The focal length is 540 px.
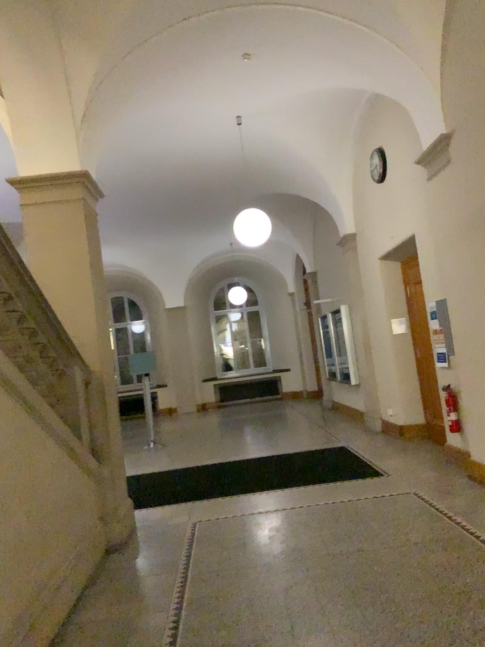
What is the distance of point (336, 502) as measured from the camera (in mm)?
4859

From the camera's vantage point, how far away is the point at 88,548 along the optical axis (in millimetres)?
4027

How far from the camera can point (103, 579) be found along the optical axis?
12.6 feet

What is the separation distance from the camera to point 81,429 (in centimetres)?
445

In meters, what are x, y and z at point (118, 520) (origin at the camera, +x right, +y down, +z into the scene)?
(-1.11, 1.84, 4.86)

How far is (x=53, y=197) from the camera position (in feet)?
15.7

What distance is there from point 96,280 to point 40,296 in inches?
39.0

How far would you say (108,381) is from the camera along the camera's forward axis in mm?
4875

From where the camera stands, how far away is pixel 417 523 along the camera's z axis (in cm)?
415

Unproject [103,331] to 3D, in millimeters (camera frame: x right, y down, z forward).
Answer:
(-1251, 133, 4891)

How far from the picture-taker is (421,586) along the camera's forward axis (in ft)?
10.4

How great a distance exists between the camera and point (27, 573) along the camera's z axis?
9.57 ft

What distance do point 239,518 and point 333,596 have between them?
1738 mm

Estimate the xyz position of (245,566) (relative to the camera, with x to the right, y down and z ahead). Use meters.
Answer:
(0.03, 1.74, 3.75)

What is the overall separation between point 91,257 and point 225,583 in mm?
2956
